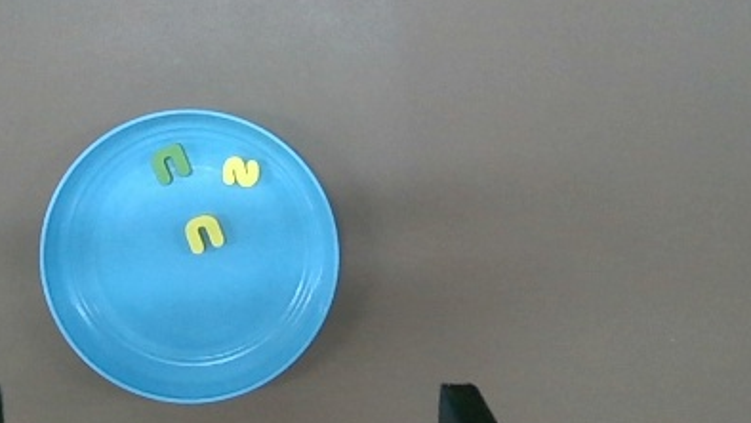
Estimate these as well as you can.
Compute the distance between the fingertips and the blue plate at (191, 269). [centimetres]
35.2

